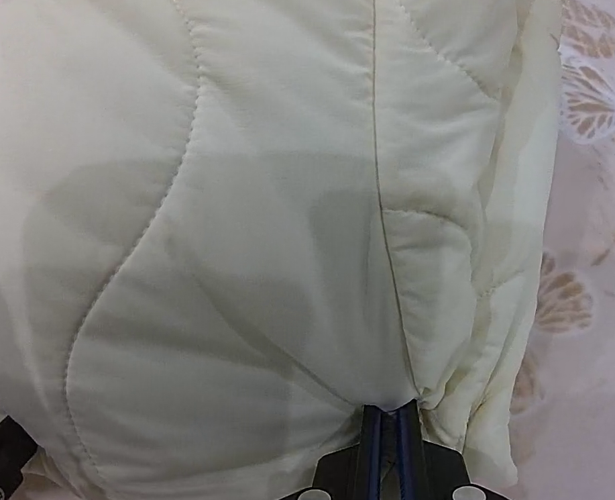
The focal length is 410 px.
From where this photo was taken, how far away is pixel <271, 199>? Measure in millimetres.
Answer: 84mm
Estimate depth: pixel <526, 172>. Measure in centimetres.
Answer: 10.4cm
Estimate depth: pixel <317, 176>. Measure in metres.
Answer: 0.084m
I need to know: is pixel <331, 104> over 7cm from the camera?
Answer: yep
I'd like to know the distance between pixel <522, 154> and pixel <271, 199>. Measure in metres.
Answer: 0.071m
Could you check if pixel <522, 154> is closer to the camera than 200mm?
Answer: yep
